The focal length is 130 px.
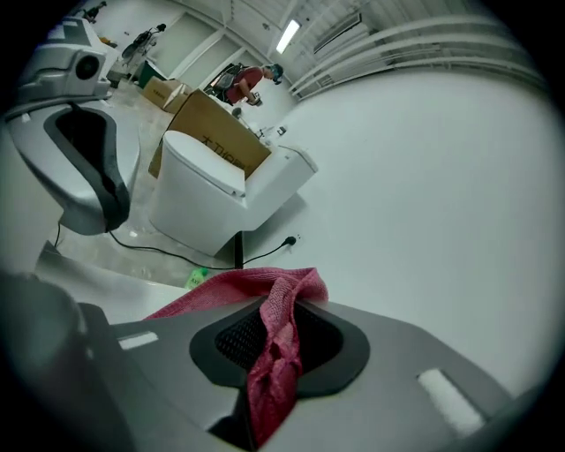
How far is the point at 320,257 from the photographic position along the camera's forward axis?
45.7 centimetres

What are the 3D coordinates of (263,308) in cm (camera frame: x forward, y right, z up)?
(8.6, -1.3, -5.8)

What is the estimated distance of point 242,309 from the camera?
0.080 meters

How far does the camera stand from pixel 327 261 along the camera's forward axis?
0.430 meters

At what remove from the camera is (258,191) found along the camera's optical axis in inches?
21.60

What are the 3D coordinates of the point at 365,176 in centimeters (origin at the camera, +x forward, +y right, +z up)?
(48.3, 35.4, 21.8)

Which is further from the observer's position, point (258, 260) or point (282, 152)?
point (258, 260)

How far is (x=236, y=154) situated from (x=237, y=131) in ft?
0.501

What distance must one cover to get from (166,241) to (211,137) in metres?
0.663

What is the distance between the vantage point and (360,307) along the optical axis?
0.295 meters

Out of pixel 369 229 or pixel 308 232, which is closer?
pixel 369 229

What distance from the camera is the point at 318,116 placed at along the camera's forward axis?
50.04 inches

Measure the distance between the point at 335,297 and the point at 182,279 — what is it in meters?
0.613

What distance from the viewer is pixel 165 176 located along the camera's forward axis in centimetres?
40.4

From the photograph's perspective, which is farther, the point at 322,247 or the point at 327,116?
the point at 327,116

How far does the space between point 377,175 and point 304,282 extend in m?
0.565

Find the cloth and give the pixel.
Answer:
(274, 345)

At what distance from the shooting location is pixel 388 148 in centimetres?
45.5
